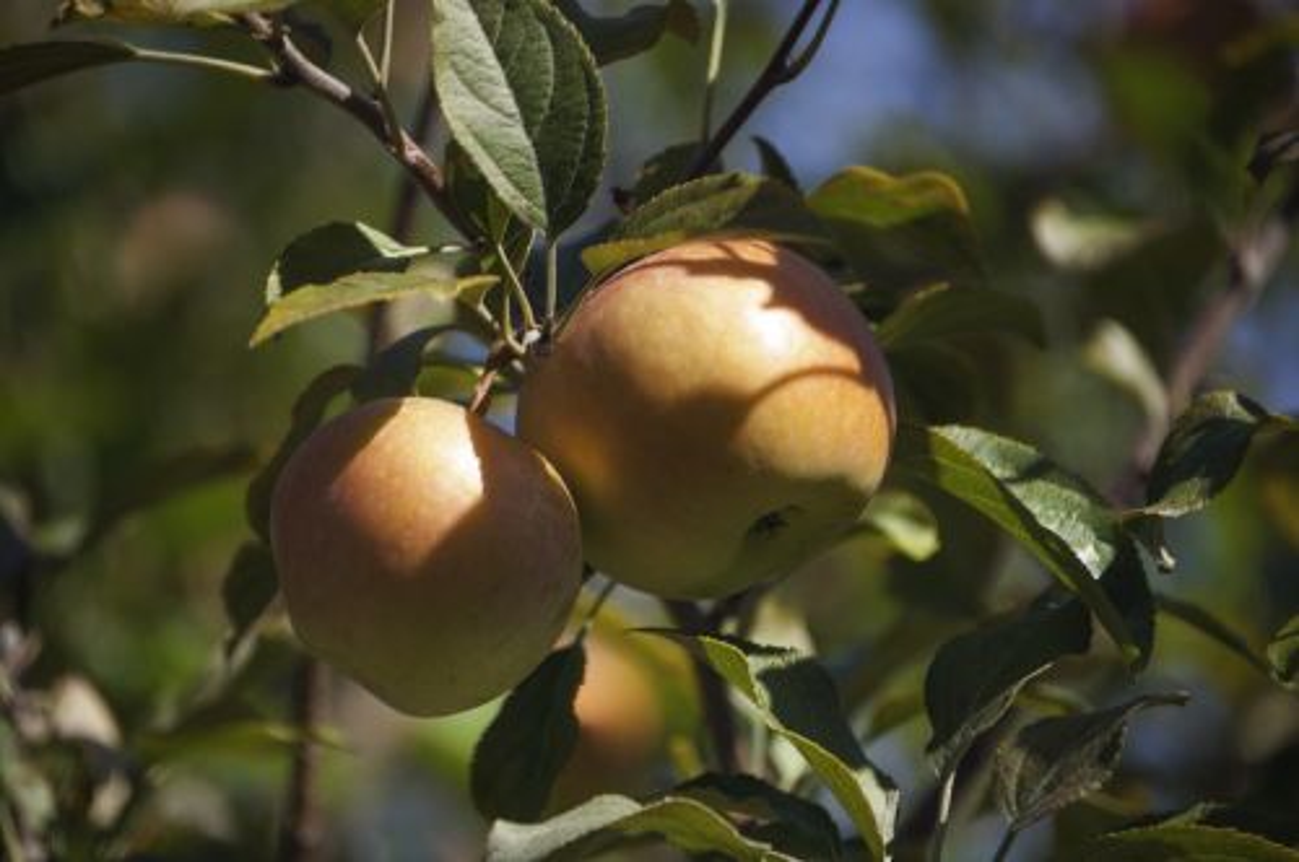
Q: How far off is the yellow apple near (713,416) from whoever took this picture? Answer in cm.
A: Approximately 60.1cm.
Q: How far off is the green leaf near (1037,515) from whoever took this picture? Answer in cm.
A: Approximately 64.5cm.
Q: How far off is the tree branch near (359,112) from whoever took this picture? Answer in cm.
A: Approximately 65.7cm.
